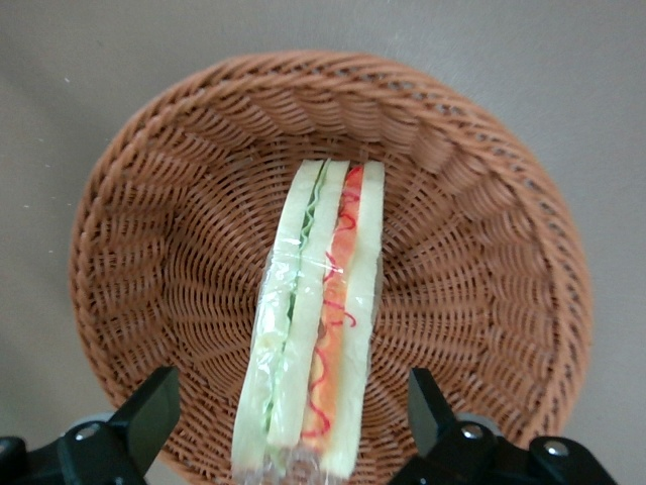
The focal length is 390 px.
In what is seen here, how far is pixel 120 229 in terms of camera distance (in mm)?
236

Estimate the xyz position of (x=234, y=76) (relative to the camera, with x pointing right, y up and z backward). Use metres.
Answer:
(-0.043, 0.081, -0.184)

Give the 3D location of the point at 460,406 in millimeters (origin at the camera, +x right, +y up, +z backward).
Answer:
(87, -102, -251)

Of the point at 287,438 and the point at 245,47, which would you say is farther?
the point at 245,47

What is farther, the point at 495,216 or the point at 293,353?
the point at 495,216

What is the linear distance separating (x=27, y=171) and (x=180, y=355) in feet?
0.562

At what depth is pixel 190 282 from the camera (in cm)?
26.9

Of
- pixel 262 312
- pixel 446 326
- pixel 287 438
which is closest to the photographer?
pixel 287 438

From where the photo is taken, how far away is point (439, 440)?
0.347ft

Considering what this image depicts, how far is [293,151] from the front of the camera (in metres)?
0.232

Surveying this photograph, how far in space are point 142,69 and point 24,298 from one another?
8.24 inches

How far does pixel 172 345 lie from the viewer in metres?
0.282

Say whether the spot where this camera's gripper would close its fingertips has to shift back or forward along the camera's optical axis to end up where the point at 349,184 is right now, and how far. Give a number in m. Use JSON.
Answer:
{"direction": "forward", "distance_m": 0.040}

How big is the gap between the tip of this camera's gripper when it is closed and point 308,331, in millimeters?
18

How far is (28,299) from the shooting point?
0.312 metres

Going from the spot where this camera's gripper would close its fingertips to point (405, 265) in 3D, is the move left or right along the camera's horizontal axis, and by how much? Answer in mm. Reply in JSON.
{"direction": "right", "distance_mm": 62}

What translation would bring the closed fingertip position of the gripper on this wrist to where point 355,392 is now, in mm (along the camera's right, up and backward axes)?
(24, -7, 3)

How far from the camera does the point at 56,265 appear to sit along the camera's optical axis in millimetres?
299

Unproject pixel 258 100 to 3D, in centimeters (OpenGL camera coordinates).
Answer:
(-3.4, 7.4, -19.6)

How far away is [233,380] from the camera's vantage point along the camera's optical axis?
0.287 meters

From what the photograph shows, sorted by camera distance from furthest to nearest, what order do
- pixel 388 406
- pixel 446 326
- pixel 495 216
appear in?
pixel 388 406
pixel 446 326
pixel 495 216

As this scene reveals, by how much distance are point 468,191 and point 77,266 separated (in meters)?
0.231

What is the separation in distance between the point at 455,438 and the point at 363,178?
13.5cm

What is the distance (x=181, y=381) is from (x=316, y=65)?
0.757 ft

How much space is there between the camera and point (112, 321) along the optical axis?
0.835 ft

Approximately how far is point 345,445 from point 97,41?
273 millimetres

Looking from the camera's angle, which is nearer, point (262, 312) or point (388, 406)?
point (262, 312)
